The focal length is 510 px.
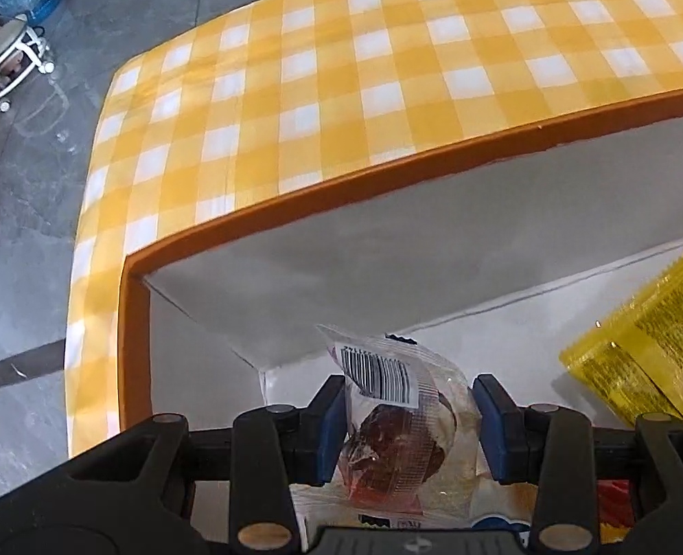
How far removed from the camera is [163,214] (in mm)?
308

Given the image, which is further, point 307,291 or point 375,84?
point 375,84

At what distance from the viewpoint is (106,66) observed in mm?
1221

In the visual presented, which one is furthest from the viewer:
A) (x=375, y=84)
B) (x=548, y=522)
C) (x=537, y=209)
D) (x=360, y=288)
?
(x=375, y=84)

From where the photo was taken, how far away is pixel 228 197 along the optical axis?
0.299 m

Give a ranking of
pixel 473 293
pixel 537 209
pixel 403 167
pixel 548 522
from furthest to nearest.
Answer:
pixel 473 293
pixel 537 209
pixel 403 167
pixel 548 522

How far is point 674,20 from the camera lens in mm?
282

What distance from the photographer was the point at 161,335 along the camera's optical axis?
0.516 feet

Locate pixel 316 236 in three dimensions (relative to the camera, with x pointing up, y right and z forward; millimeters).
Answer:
(12, -8, 156)

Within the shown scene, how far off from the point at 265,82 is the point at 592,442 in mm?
326

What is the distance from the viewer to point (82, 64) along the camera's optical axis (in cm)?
128.0

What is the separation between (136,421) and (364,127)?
8.75 inches

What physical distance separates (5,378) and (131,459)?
96.3cm

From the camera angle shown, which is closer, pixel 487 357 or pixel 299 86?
pixel 487 357

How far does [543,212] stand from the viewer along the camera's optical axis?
6.62 inches

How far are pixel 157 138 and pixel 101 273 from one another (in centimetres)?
10.8

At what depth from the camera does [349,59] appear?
333mm

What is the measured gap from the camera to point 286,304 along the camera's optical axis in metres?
0.189

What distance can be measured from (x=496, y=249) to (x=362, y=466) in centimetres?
9.8

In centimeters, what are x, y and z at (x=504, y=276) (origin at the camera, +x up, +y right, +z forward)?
(0.0, 6.8, 20.6)

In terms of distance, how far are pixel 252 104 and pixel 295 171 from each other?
0.078 meters

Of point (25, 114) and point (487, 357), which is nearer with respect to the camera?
point (487, 357)

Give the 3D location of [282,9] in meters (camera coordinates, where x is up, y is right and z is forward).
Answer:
(0.220, -0.056, 0.385)
